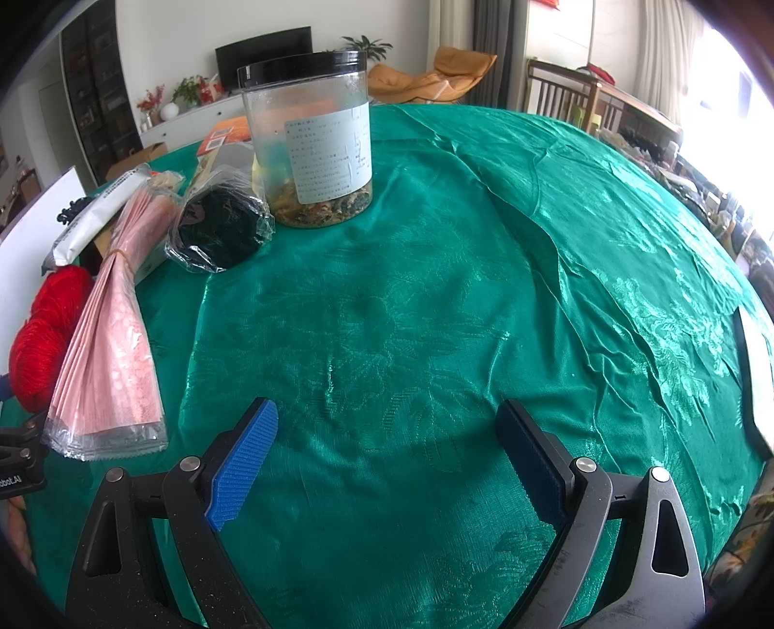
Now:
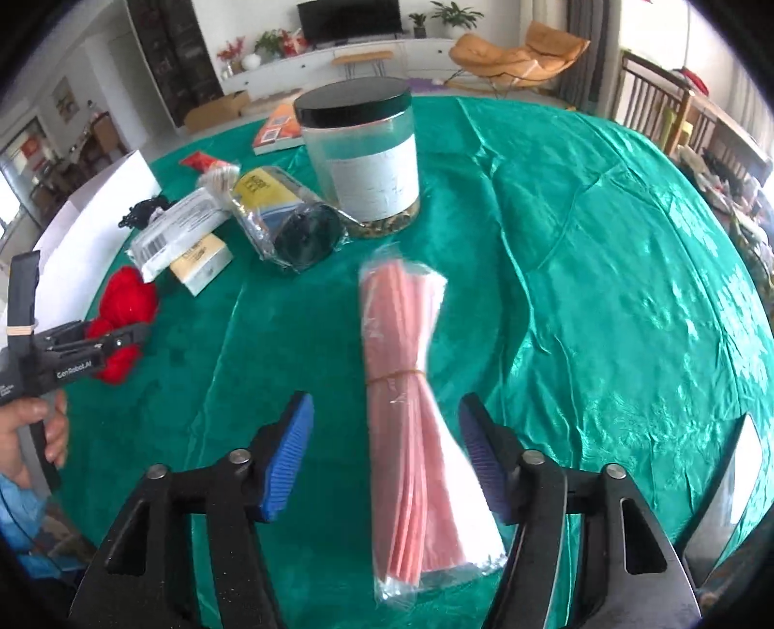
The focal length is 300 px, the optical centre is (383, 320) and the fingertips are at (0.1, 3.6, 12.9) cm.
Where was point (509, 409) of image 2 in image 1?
[576, 326]
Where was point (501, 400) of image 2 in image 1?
[567, 319]
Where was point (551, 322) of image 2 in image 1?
[567, 253]
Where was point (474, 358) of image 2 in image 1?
[522, 290]
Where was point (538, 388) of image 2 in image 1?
[589, 305]
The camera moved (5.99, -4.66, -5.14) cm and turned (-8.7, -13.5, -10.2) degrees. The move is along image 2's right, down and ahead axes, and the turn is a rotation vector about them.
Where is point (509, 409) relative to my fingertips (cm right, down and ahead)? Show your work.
In image 1: (576, 326)
Lens distortion: too large to triangulate
Estimated depth: about 16.5 cm
Right of the camera: about 7.6 cm
Down from the camera: about 5.4 cm
Offset = (right, down, depth) - fingertips = (7.6, 5.4, 16.5) - (0.1, 3.6, 12.9) = (7.5, 1.8, 3.6) cm
Between the fingers? no
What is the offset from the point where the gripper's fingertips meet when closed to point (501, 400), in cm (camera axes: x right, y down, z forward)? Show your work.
In image 1: (567, 319)
Lens distortion: too large to triangulate
Estimated depth: about 16.8 cm
Right of the camera: about 7.2 cm
Down from the camera: about 4.9 cm
Offset = (right, down, depth) - fingertips = (7.2, 4.9, 16.8) - (0.1, 3.6, 12.9) = (7.1, 1.3, 3.9) cm
Between the fingers? no
